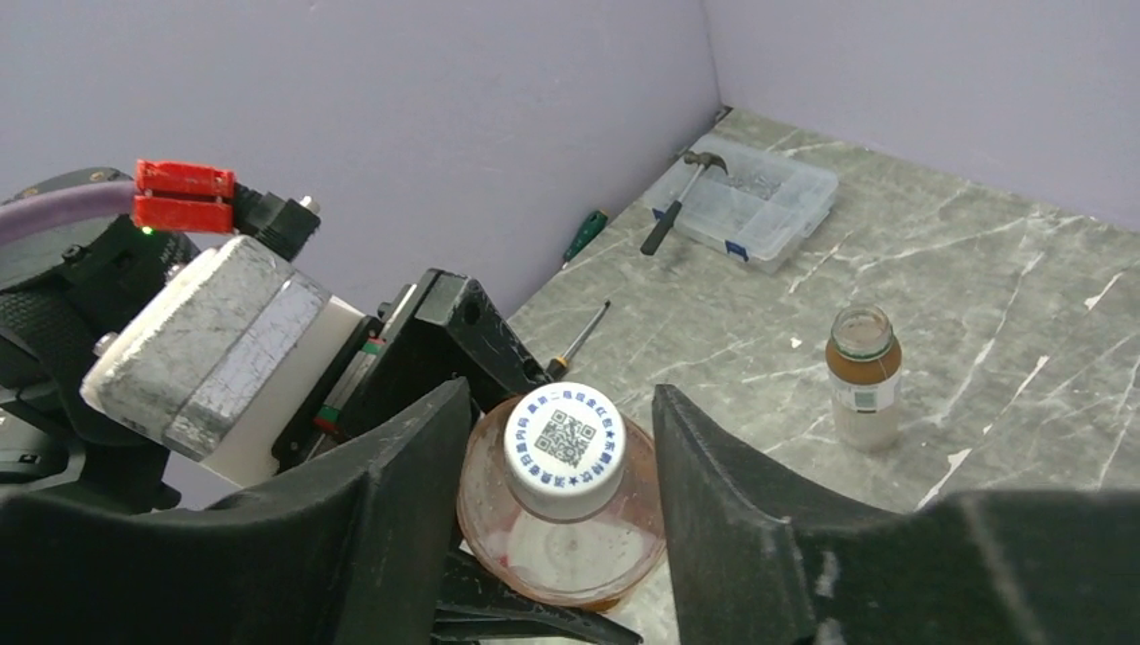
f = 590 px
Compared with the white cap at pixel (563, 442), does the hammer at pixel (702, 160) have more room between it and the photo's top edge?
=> no
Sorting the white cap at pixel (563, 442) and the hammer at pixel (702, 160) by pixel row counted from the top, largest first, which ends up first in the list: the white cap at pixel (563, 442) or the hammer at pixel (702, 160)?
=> the white cap
